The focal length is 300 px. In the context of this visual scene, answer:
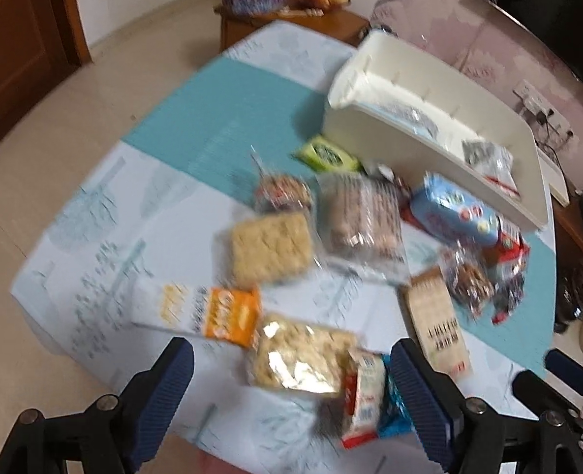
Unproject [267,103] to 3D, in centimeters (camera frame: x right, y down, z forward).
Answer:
(-3.2, -18.3, 38.7)

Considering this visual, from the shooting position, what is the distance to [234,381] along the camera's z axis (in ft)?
0.775

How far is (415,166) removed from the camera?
1.034ft

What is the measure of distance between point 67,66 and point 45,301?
6.290 ft

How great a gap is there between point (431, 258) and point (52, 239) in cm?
43.1

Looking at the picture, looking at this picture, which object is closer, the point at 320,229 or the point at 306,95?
the point at 320,229

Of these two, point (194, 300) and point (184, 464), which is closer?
point (194, 300)

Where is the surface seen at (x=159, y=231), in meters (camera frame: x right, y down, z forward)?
(-0.132, -0.007, 0.284)

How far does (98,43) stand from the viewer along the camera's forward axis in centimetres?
133.7

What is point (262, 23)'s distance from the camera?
34.55 inches

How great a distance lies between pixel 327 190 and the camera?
305 millimetres

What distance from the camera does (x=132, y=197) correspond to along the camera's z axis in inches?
11.60

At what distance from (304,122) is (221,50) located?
976 mm

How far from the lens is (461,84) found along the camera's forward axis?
1.312ft

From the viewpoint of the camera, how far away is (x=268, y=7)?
841 mm

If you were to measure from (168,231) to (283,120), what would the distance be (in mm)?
205

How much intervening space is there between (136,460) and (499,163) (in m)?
0.489

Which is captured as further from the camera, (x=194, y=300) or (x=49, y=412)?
(x=49, y=412)

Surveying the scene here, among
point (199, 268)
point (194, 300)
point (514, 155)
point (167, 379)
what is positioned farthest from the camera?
point (514, 155)

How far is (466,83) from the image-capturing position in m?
0.394

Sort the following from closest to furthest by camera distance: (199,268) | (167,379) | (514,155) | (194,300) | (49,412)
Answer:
(167,379) → (194,300) → (199,268) → (514,155) → (49,412)

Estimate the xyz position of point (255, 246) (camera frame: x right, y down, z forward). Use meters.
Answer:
(-0.031, 0.008, 0.260)

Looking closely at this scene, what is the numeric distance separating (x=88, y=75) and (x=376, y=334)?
6.360ft
